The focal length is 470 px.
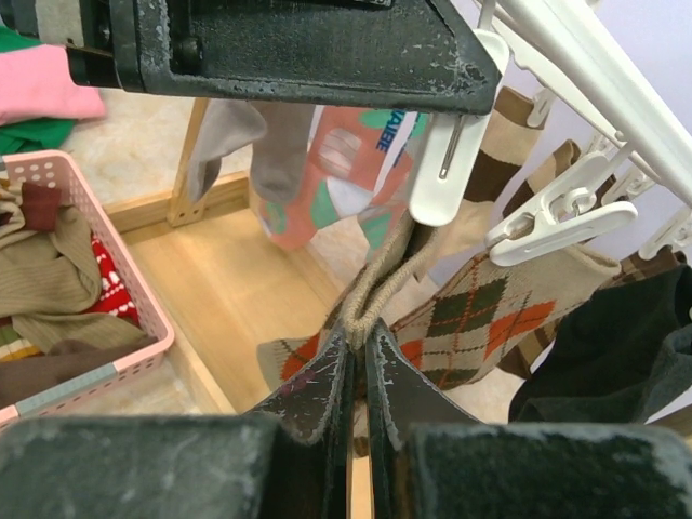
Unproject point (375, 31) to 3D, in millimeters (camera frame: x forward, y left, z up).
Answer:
(106, -7, 52)

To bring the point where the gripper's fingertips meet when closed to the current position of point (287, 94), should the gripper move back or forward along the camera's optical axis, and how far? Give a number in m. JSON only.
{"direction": "back", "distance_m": 0.048}

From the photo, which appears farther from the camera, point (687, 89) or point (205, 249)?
point (205, 249)

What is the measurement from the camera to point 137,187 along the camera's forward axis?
69.6 centimetres

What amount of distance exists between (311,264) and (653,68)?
0.506 meters

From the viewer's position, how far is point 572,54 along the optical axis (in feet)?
0.391

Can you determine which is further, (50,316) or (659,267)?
(50,316)

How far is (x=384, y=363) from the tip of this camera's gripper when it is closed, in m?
0.046

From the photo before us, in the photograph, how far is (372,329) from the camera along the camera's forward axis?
12.9 cm

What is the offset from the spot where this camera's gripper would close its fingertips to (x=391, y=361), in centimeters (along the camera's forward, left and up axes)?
(-4.5, -0.5, -0.1)

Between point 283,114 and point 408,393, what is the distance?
0.421m

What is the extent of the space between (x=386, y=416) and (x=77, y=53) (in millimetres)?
89

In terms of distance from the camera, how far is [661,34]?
0.507 meters

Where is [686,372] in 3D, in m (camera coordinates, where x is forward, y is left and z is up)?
(0.245, -0.189, -0.063)

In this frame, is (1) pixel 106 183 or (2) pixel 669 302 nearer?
(2) pixel 669 302

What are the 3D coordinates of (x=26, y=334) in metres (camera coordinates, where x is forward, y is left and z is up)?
(0.487, 0.321, -0.076)

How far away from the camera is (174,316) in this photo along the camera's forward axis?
1.952 ft

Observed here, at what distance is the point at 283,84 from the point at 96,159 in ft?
2.299

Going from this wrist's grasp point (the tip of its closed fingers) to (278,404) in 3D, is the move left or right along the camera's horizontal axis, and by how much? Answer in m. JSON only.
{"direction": "left", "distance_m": 0.017}

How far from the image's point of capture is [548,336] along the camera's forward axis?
433 millimetres

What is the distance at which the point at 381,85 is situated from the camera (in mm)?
110

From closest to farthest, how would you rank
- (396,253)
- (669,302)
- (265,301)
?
1. (396,253)
2. (669,302)
3. (265,301)

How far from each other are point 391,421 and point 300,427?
0.014 meters

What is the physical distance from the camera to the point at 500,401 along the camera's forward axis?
697 millimetres

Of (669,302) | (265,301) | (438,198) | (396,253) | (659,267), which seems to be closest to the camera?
(438,198)

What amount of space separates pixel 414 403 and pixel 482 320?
16.4 centimetres

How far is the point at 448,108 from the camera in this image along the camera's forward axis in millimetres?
114
